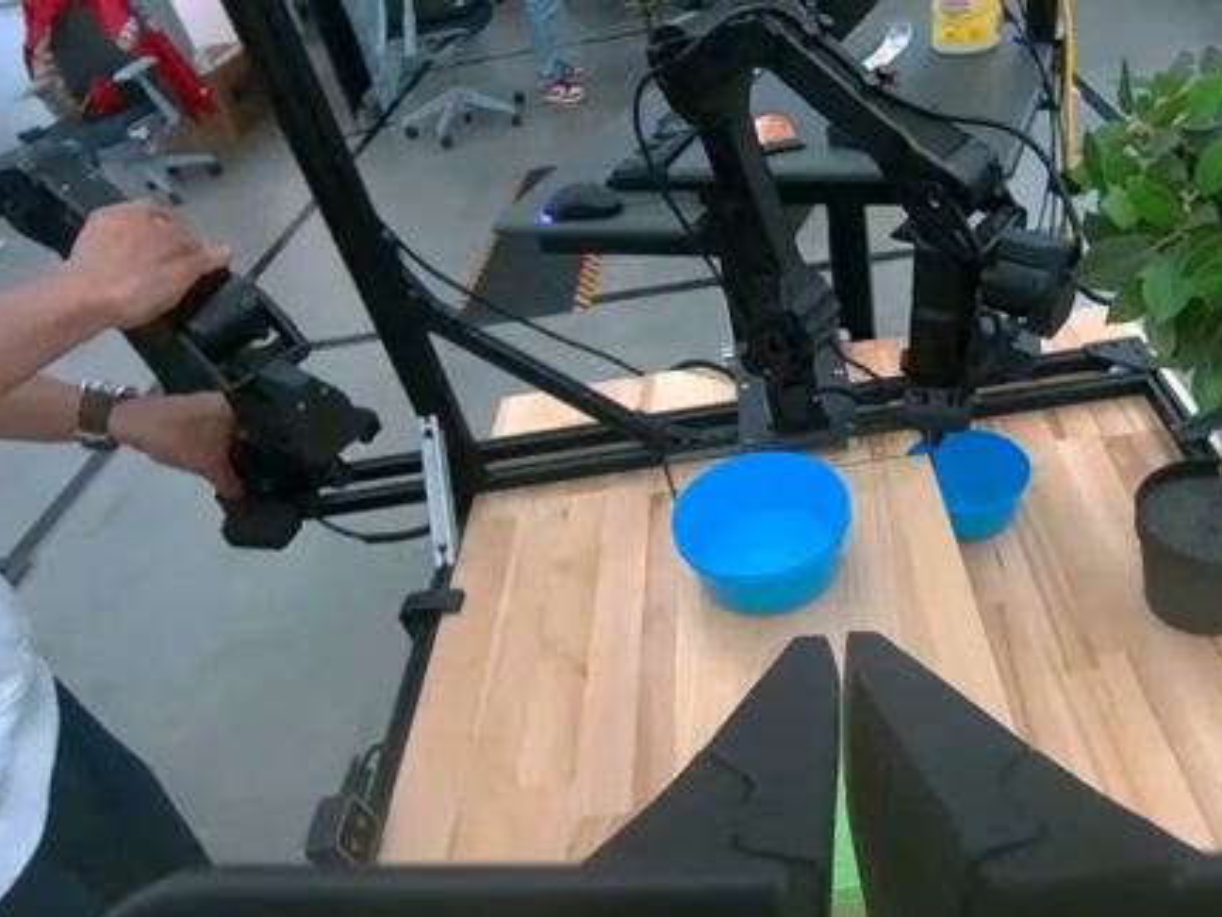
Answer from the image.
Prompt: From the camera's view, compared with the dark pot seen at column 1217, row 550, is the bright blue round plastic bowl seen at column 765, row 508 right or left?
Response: left

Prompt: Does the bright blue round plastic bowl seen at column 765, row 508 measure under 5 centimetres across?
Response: No

